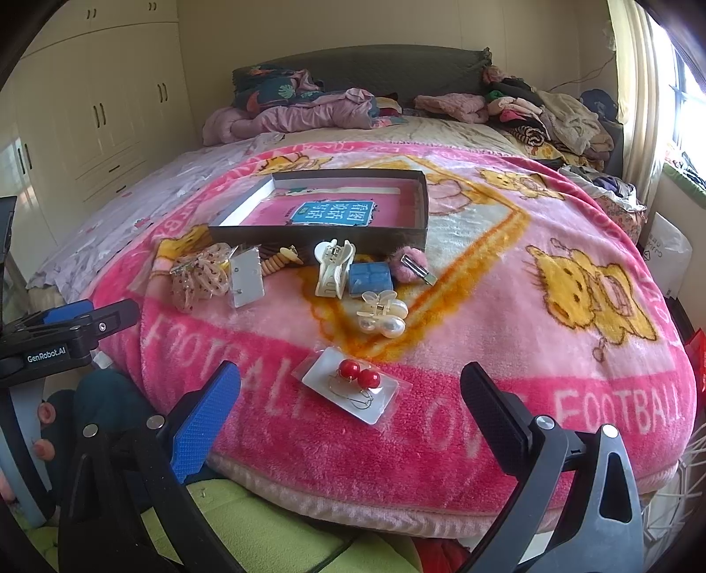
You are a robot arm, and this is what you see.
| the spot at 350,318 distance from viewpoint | 26.5 cm |
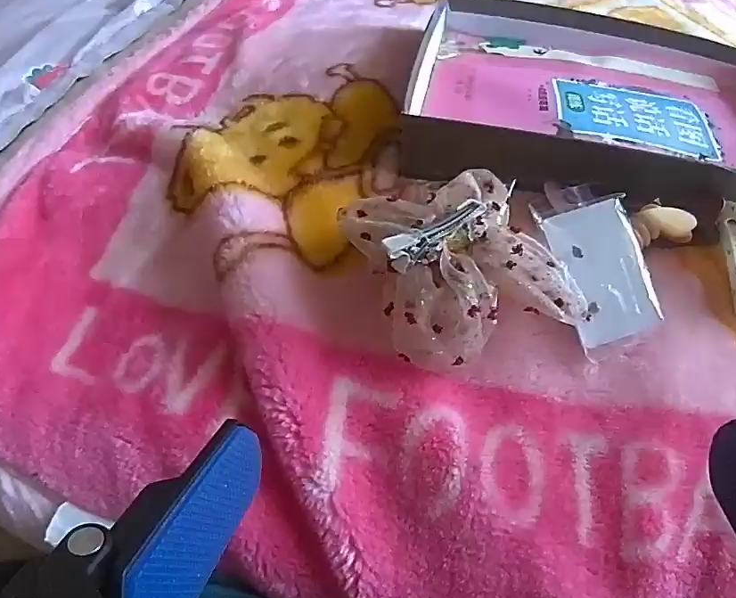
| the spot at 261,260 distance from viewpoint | 24.9 cm |
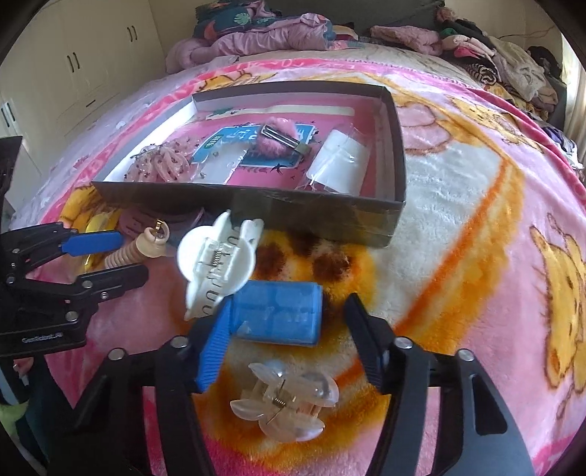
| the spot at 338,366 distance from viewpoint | 10.2 cm |
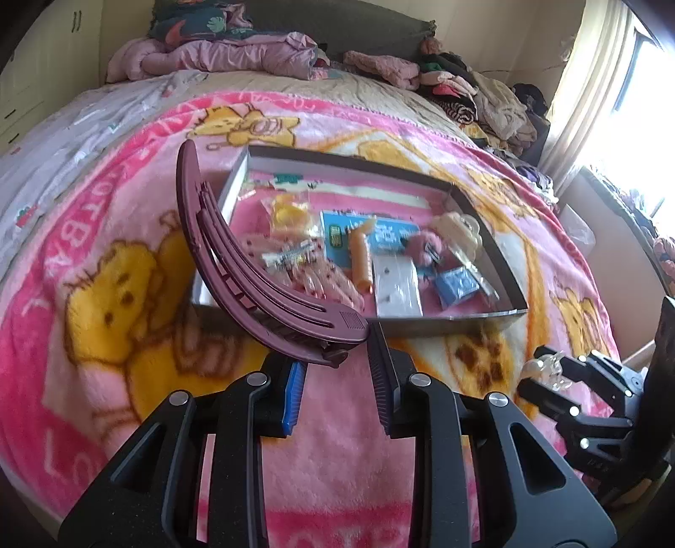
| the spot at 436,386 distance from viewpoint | 7.4 cm |
